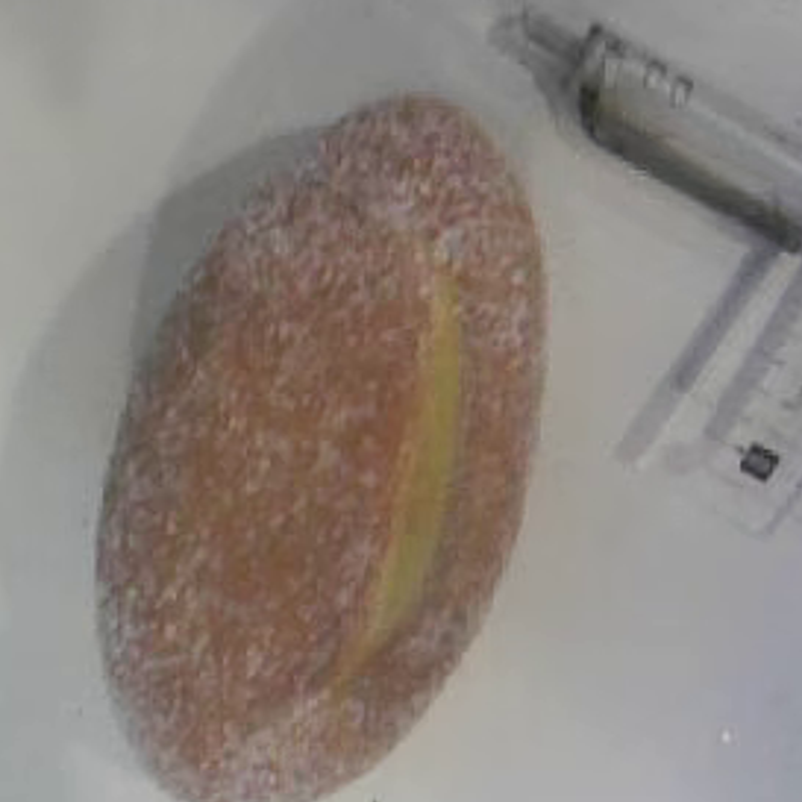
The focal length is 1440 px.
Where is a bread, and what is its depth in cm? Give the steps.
Pixel: (312, 495)
Edges: (126, 409), (521, 500)
Size in the image = sqrt((521 - 126)**2 + (500 - 409)**2) = 405 px
Physical size ~ 5.8 cm
Distance from the camera = focal length * physical size / size in the image = 1440 * 5.8 / 405 = 20.6 cm
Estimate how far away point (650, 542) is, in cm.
25.4
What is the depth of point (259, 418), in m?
0.199
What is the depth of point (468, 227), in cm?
21.0
